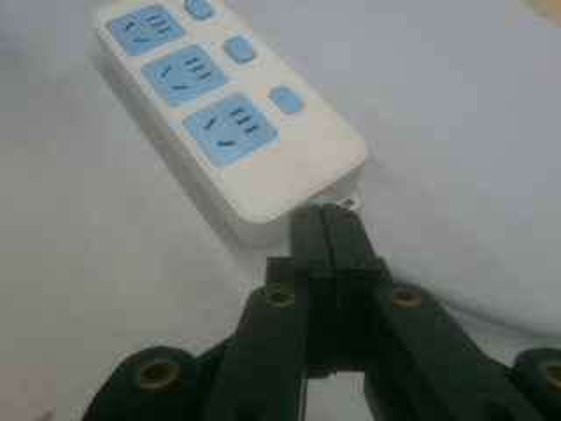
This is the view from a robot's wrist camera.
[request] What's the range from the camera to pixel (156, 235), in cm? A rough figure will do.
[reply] 18 centimeters
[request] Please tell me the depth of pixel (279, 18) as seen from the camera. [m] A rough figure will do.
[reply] 0.26 meters
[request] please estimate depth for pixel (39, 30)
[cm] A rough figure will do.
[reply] 24 centimeters
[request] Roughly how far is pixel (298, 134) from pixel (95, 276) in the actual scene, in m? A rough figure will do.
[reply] 0.11 meters
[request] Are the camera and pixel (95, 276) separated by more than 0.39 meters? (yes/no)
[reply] No
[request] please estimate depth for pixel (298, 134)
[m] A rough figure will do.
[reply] 0.18 meters
